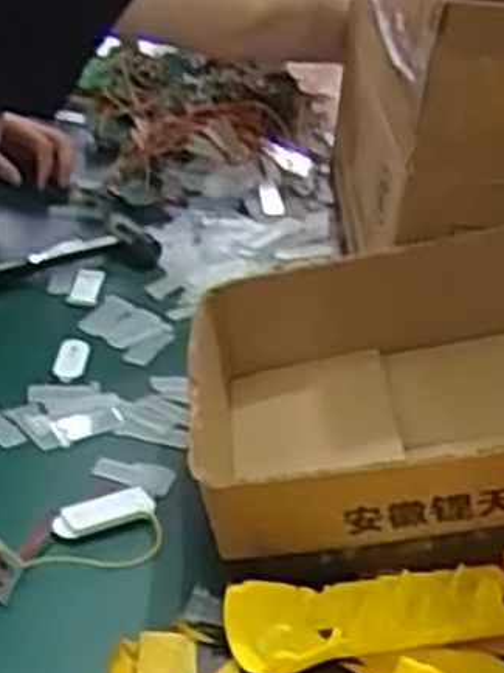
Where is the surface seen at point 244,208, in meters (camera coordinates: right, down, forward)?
(-0.008, -0.115, 1.022)

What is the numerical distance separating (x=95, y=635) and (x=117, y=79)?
809 mm

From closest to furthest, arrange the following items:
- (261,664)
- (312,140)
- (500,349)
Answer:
(261,664)
(500,349)
(312,140)

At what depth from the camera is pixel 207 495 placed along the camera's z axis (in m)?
0.544

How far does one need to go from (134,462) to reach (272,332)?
133 mm

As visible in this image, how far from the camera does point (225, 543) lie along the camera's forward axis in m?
0.557

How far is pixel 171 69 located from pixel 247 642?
816 mm

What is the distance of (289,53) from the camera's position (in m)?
1.054

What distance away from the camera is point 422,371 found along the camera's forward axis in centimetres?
73.9

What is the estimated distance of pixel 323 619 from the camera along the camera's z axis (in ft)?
1.760

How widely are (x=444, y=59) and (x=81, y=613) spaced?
15.41 inches

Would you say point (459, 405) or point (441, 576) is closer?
point (441, 576)

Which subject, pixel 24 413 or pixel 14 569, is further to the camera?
pixel 24 413

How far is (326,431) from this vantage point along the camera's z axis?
2.256 ft

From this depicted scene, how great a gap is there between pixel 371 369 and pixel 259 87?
1.670 feet

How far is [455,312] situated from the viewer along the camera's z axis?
0.732m

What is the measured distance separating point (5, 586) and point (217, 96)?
69.2cm

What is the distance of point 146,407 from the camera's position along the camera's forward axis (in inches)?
28.58

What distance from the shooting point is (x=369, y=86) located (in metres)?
0.851

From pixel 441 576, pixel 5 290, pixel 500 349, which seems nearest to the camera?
pixel 441 576

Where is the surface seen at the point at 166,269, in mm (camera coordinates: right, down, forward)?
(-69, -54, 902)

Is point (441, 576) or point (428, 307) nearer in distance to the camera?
point (441, 576)

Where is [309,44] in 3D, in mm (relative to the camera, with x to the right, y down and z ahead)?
(50, -262, 1040)
